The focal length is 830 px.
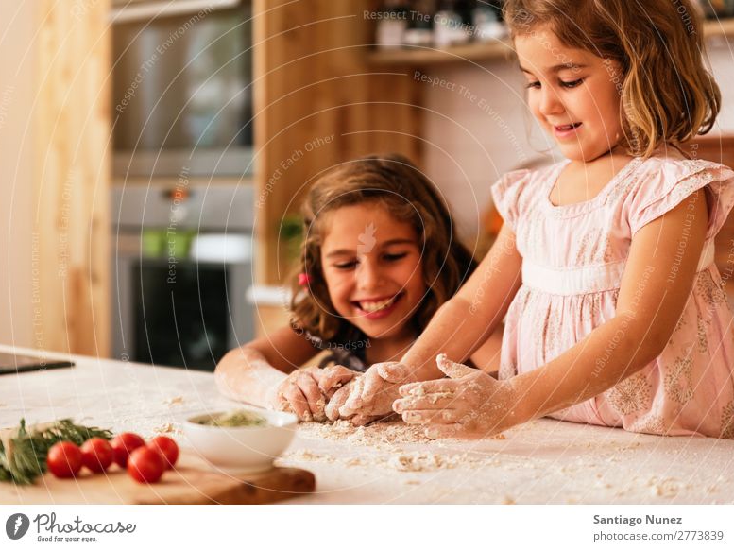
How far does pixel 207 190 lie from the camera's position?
1.84m

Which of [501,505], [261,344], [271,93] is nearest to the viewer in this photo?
[501,505]

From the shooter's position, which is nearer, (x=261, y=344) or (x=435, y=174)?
(x=261, y=344)

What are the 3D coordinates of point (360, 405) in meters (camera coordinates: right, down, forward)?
(-0.01, 0.12, 0.76)

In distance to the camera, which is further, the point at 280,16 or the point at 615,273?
the point at 280,16

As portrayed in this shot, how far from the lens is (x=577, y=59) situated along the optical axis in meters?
0.75

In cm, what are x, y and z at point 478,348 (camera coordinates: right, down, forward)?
(12, 8, 92)

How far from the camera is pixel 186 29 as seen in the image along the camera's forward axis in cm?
186

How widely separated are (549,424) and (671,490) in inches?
7.3

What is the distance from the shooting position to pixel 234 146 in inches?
72.7

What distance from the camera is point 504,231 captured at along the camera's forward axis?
2.94 ft

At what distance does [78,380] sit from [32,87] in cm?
128

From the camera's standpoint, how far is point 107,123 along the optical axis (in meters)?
1.99

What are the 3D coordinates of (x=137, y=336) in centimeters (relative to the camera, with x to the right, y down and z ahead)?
(-53, 14, 191)

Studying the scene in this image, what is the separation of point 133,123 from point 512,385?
1.58 m

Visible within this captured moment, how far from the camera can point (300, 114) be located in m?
1.81

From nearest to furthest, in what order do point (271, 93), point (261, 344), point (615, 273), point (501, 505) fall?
1. point (501, 505)
2. point (615, 273)
3. point (261, 344)
4. point (271, 93)

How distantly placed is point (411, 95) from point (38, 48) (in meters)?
0.91

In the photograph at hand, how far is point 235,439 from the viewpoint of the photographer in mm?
587

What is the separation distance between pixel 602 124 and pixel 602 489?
344 millimetres

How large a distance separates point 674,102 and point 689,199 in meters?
0.11

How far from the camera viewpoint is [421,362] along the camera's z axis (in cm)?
84
